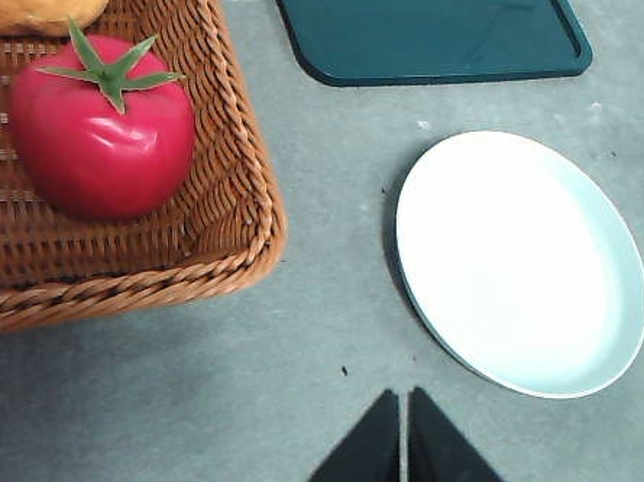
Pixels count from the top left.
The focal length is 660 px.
Current distance from fingertips to the tomato? -> The gap is 8.2 inches.
Checking alignment with the wicker basket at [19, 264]: does the arm go left or right? -> I'm going with left.
Approach-axis distance from fingertips to the wicker basket, please. -> Close to 7.0 inches.
